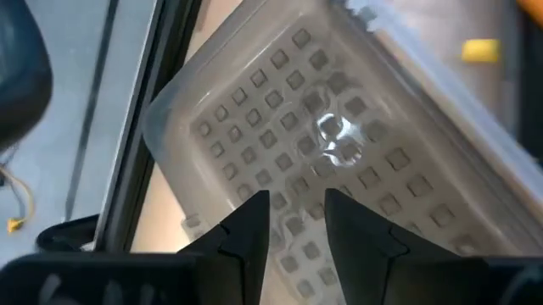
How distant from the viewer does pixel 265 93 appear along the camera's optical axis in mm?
167

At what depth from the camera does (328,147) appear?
6.03 inches

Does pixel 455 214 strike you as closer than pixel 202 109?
Yes

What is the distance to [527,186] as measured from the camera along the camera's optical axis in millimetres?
91

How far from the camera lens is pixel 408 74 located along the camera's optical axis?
106 millimetres

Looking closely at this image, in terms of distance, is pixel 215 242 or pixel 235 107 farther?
pixel 235 107

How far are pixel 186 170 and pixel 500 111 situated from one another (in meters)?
0.18

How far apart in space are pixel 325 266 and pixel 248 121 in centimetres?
9.8

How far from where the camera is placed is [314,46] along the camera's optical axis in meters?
0.15

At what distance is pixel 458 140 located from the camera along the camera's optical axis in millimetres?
127

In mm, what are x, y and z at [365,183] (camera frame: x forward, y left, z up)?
(146, -49, -15)

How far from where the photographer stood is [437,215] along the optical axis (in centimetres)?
13.3

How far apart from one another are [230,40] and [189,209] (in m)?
0.12

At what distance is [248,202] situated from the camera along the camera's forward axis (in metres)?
0.09

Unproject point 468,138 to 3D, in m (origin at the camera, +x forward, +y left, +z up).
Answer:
(0.098, -0.070, 0.006)

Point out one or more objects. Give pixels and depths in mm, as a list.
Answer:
- lid [255,161]: 172 mm

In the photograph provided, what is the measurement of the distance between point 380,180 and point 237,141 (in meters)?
0.09

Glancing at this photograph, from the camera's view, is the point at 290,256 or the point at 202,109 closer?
the point at 290,256
